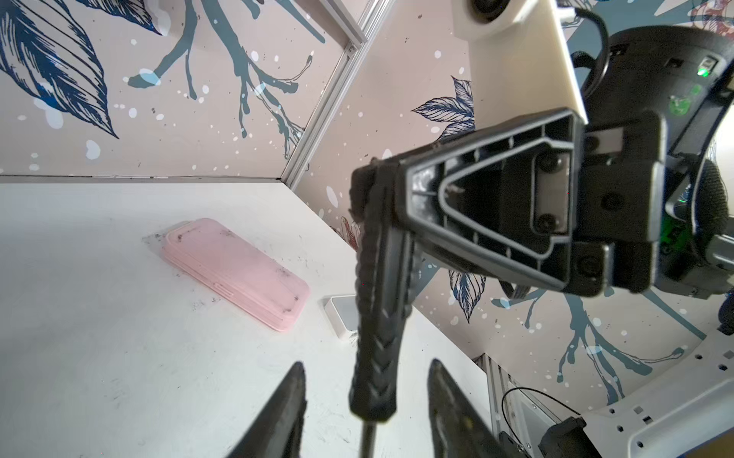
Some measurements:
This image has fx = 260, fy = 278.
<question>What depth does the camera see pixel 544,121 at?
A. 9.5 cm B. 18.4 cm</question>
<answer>A. 9.5 cm</answer>
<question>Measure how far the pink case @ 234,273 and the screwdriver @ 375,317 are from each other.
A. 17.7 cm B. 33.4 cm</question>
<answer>B. 33.4 cm</answer>
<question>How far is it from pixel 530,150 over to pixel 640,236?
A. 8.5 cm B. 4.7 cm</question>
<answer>B. 4.7 cm</answer>
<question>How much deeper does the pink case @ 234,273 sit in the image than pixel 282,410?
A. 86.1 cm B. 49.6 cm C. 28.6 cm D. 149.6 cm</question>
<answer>C. 28.6 cm</answer>
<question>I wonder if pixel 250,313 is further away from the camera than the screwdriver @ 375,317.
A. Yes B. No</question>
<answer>A. Yes</answer>
